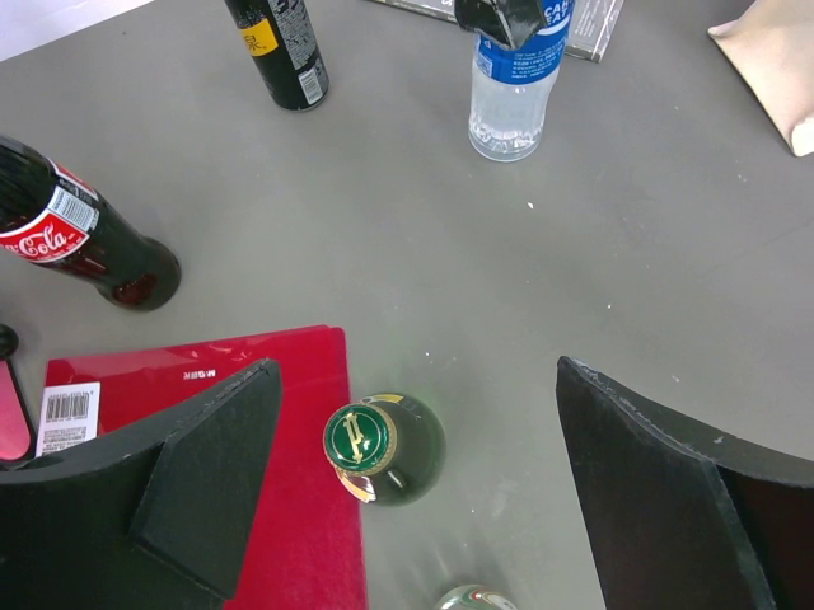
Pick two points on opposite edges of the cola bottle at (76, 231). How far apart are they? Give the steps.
True size: about 5.4 cm
Edges: (54, 268), (99, 194)
Size in the image = sqrt((99 - 54)^2 + (268 - 194)^2) = 87 px
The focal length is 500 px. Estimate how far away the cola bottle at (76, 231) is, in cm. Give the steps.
Distance from the camera = focal length * true size / size in the image = 500 * 5.4 / 87 = 31.0 cm
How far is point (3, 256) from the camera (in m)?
0.433
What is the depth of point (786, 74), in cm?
42.5
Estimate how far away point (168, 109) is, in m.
0.474
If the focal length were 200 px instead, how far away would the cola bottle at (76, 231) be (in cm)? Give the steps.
Distance from the camera = focal length * true size / size in the image = 200 * 5.4 / 87 = 12.4 cm
